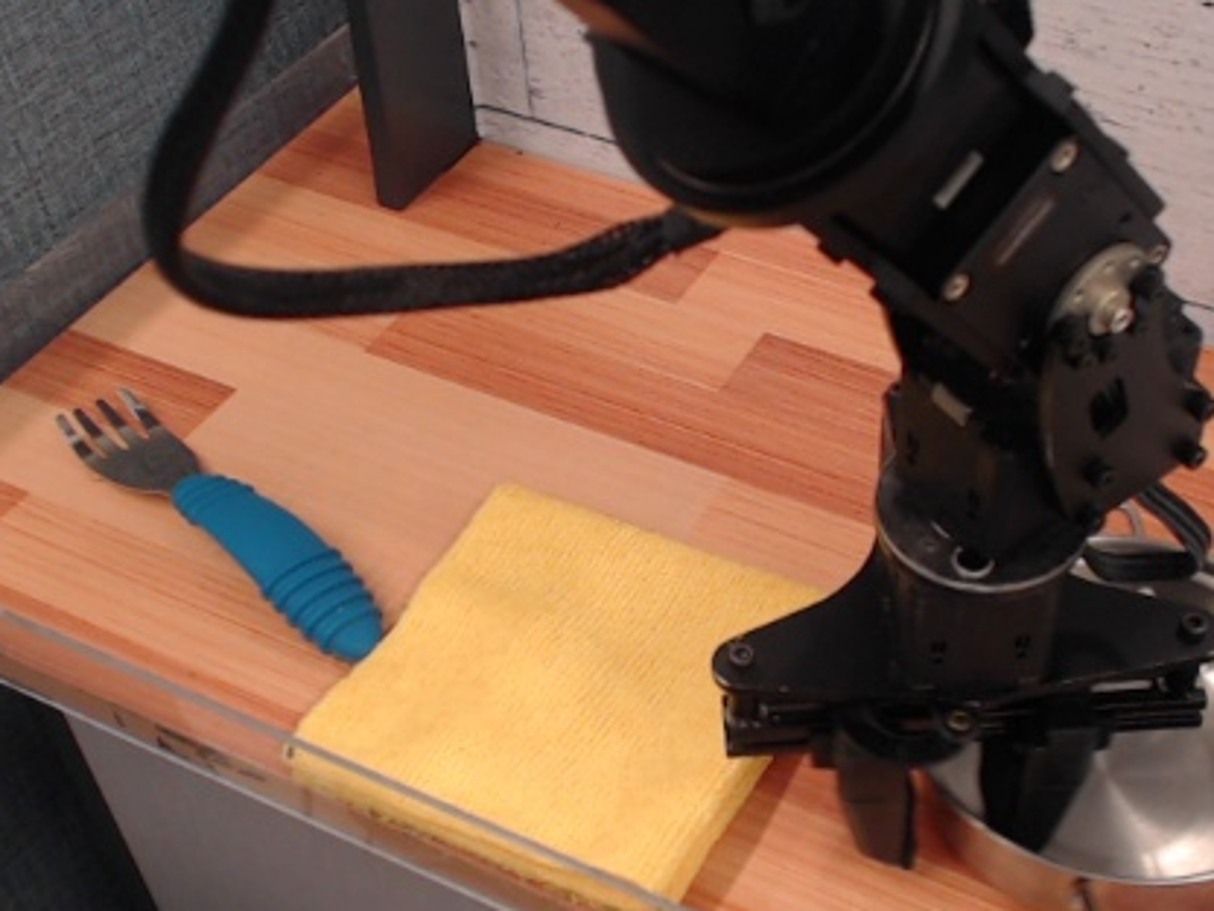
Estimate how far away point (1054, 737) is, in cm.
36.5
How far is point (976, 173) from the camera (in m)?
0.24
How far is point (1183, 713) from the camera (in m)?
0.38
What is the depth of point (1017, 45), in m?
0.23
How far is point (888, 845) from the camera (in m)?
0.39
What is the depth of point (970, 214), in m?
0.24
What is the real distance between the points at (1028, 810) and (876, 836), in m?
0.03
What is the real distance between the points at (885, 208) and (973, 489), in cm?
8.6
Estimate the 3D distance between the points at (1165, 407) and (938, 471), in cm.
4.1
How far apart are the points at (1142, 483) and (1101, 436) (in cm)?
2.5
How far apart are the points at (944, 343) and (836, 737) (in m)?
0.10
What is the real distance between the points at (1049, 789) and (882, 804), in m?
0.04
